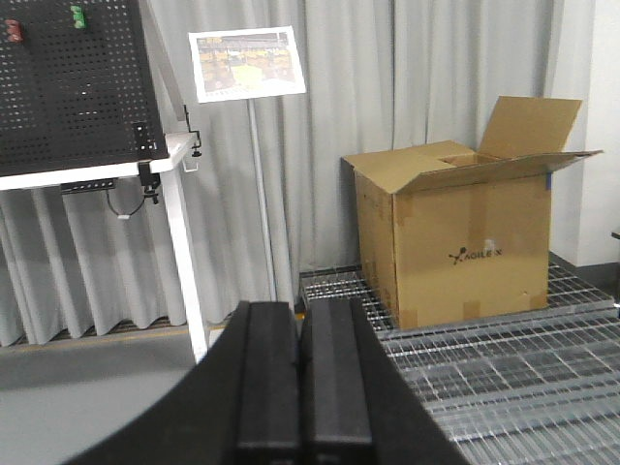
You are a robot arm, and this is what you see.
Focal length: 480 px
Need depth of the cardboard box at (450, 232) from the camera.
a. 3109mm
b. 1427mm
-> b. 1427mm
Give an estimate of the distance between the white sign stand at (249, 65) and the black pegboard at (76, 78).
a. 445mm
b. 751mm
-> a. 445mm
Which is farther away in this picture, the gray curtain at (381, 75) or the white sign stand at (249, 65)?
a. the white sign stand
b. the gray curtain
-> b. the gray curtain
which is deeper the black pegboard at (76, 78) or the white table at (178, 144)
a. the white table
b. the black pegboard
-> a. the white table
